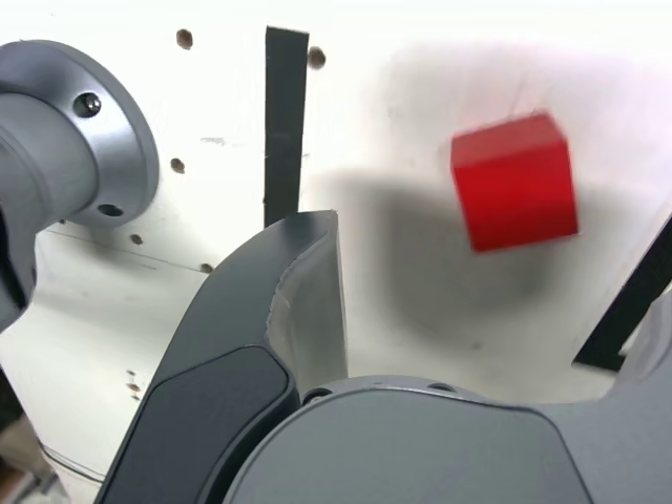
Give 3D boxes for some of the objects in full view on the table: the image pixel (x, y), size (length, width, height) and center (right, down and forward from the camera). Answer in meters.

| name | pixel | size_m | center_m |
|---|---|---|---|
| red cube | [512, 179] | [0.039, 0.038, 0.042] | [0.071, -0.031, 0.169] |

